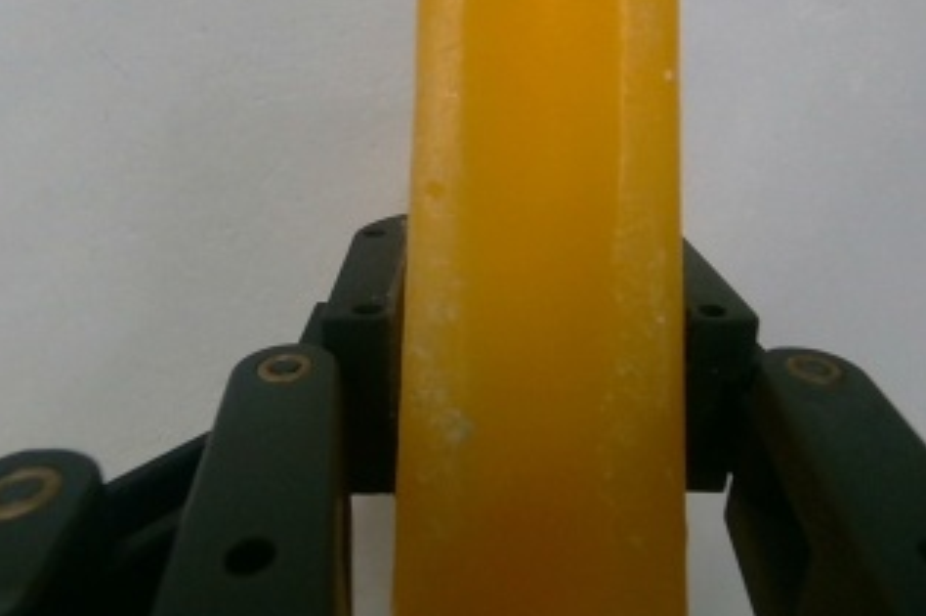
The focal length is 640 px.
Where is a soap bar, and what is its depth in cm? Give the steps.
Position in the image: (543, 538)
Endpoints: (408, 284), (678, 284)
Size in the image = 678 - 408 = 270 px
Real size: about 3.1 cm
Distance = focal length * real size / size in the image = 640 * 3.1 / 270 = 7.3 cm
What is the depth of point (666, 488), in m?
0.069
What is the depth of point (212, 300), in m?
0.130
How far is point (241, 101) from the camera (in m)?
0.136
